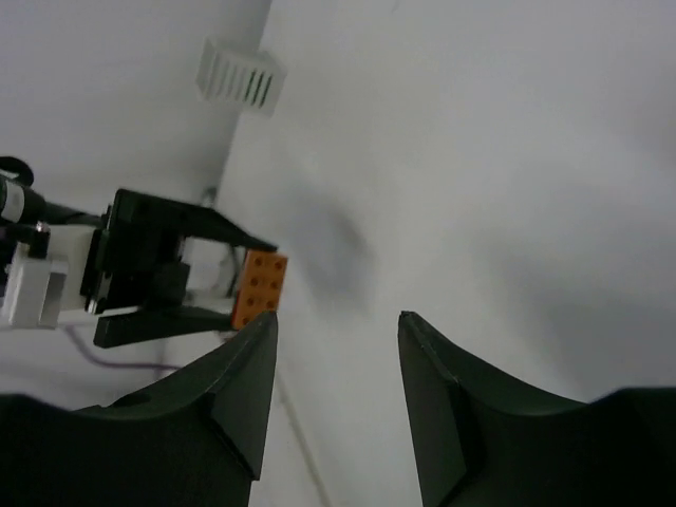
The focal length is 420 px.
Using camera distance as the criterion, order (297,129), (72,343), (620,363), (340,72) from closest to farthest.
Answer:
(620,363), (340,72), (297,129), (72,343)

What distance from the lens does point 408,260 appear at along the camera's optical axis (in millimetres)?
377

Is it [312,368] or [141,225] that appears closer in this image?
[141,225]

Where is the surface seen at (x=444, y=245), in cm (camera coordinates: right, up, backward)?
(8.1, 1.1, -34.2)

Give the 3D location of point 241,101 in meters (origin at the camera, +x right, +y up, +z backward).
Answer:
(-0.156, 0.234, -0.617)

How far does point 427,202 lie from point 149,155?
0.70 meters

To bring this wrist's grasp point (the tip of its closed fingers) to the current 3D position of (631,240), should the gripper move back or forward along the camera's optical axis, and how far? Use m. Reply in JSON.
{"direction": "forward", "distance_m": 0.079}

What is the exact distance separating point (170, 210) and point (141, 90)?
0.59 meters

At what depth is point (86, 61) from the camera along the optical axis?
2.307 feet

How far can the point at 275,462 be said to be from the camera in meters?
0.56

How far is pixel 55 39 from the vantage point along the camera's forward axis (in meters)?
0.67

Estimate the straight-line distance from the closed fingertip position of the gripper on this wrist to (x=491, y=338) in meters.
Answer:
0.19

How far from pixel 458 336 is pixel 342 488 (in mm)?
236

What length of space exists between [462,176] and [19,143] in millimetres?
809

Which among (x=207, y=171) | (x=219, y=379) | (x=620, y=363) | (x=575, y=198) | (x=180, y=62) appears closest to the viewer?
(x=219, y=379)

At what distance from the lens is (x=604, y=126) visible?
243 mm

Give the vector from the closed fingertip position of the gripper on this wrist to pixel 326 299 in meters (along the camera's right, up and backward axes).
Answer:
(-0.019, -0.026, -0.339)

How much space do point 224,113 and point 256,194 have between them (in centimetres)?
27.6

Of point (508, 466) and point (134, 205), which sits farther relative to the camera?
point (134, 205)

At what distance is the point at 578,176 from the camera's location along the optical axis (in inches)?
10.01

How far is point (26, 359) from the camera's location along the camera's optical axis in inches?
42.02

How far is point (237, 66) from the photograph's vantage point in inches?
22.93

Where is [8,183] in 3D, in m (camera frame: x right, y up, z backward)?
(-0.233, 0.052, -0.284)

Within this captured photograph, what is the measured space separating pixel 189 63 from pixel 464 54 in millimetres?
614

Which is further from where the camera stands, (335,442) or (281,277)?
(335,442)

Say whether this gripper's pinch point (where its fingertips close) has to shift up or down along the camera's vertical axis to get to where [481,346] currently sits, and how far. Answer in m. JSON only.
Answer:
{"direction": "down", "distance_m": 0.044}

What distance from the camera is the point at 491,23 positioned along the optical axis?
0.31 meters
